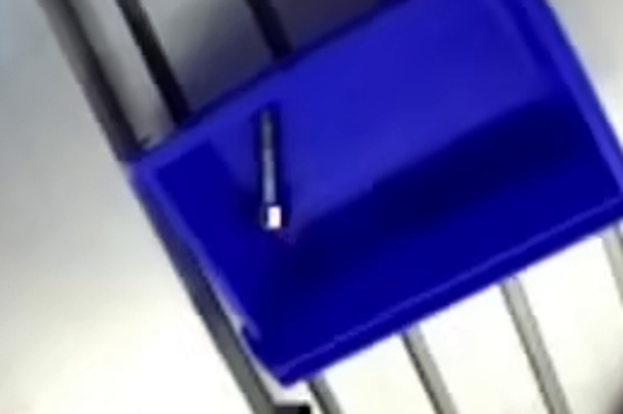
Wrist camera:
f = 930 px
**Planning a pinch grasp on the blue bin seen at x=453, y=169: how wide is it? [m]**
roughly 0.104 meters

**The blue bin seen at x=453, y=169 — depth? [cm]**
38.3 centimeters, roughly.

